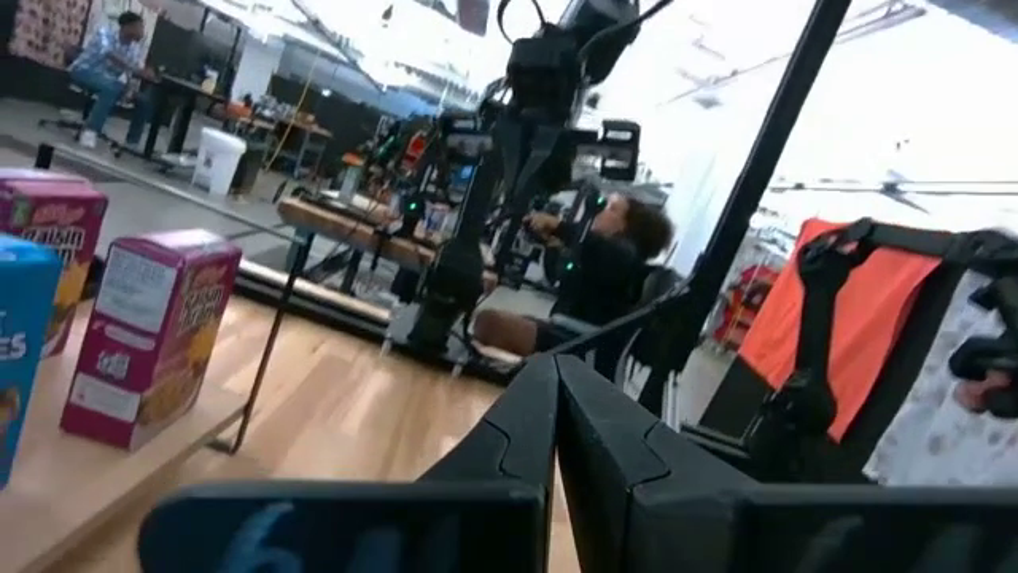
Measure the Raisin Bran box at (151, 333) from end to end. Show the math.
Physical size ≈ 13.5 cm
Edge pixels: (119, 445), (181, 231)
Size in pixels = √((181 − 119)² + (445 − 231)²) = 223 px
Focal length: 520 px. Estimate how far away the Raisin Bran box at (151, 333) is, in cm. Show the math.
Distance from the camera = focal length × physical size ÷ size in pixels = 520 × 13.5 ÷ 223 = 31.5 cm
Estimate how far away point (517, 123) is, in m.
0.451
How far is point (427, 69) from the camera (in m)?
4.967
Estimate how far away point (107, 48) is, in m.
4.361
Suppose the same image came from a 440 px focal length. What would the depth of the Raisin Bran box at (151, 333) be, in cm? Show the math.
Distance from the camera = focal length × physical size ÷ size in pixels = 440 × 13.5 ÷ 223 = 26.6 cm
